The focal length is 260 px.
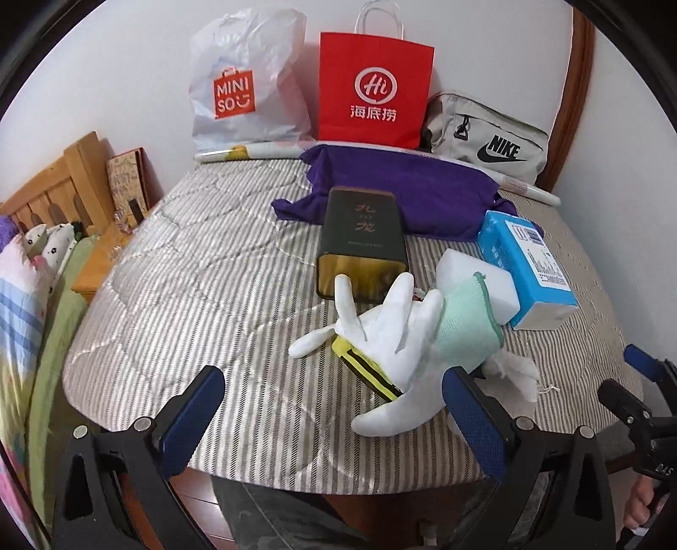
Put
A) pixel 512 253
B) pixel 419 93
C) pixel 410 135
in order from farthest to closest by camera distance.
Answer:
pixel 410 135
pixel 419 93
pixel 512 253

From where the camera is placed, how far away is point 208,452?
163 mm

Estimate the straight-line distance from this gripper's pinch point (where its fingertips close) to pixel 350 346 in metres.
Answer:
0.082

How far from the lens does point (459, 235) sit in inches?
13.07

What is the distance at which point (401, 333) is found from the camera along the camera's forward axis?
0.623 ft

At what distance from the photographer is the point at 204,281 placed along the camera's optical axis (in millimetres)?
268

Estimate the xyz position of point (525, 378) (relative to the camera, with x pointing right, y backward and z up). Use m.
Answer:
(0.189, -0.196, -0.084)

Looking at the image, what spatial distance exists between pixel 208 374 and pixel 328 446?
0.419ft

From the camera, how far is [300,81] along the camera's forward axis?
422mm

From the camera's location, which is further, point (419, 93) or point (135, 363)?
point (419, 93)

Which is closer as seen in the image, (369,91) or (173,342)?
(173,342)

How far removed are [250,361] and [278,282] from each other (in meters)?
0.092

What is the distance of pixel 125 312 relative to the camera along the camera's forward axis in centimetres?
23.4

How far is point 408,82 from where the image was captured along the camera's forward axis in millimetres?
383

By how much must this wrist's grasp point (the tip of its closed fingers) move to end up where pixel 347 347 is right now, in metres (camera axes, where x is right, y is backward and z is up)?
(0.011, -0.081, -0.010)

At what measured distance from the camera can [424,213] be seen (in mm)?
311

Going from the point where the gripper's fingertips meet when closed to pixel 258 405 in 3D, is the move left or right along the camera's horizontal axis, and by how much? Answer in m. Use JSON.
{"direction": "left", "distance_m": 0.062}

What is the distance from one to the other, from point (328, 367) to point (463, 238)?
26.5 cm

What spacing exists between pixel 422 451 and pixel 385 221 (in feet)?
0.697

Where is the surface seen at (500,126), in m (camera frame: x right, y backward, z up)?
(0.383, -0.416, 0.388)

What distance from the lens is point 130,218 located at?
565mm

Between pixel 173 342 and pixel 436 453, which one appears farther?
pixel 173 342

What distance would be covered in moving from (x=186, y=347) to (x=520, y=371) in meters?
0.325

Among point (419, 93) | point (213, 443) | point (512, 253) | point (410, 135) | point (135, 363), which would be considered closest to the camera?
point (213, 443)

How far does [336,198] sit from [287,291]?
0.371ft

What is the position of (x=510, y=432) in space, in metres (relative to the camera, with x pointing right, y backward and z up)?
(0.056, -0.060, -0.044)

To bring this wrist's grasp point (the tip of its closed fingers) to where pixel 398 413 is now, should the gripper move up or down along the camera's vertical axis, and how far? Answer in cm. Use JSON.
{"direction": "down", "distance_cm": 5.2}
